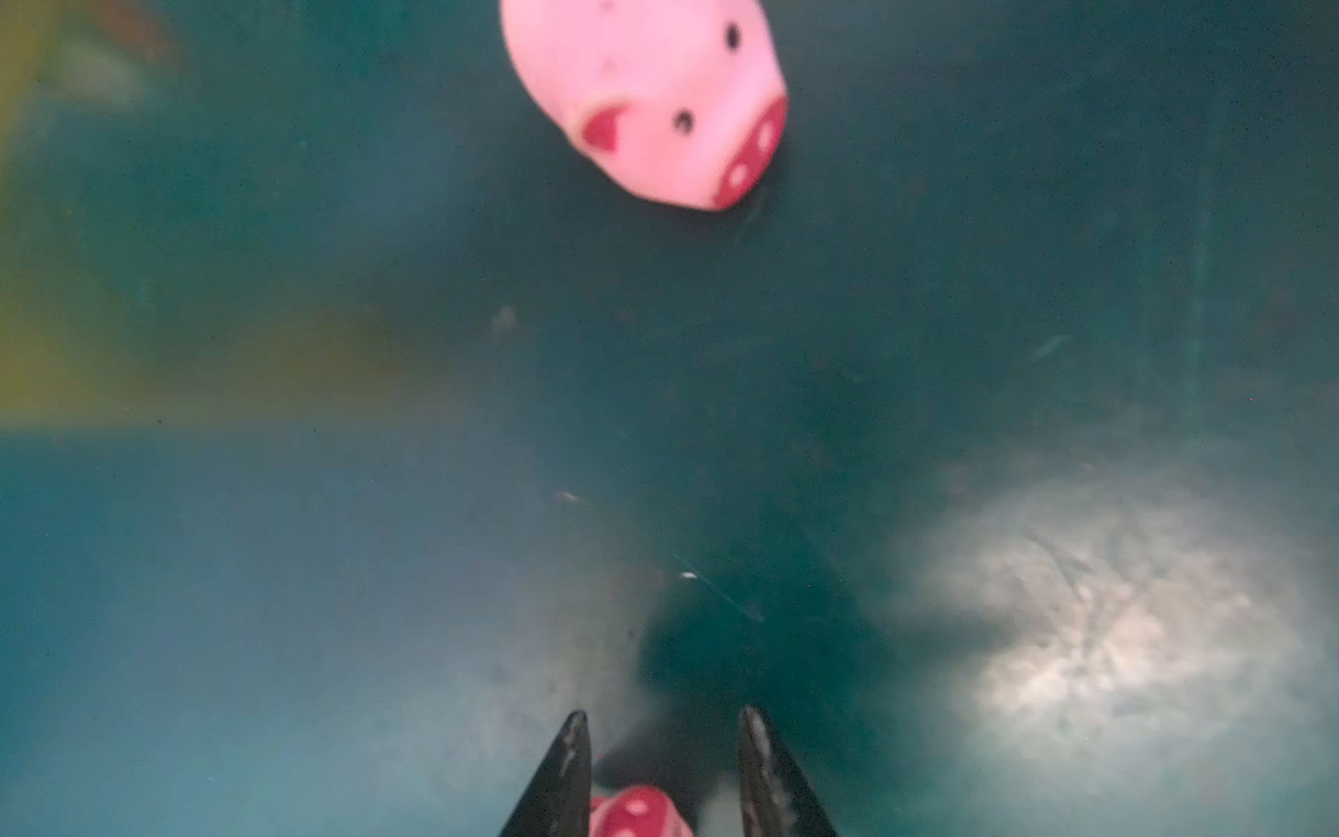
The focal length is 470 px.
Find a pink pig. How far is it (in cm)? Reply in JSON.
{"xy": [657, 82], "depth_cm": 6.4}
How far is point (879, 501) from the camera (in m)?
0.085
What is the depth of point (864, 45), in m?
0.077
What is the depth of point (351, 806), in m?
0.146
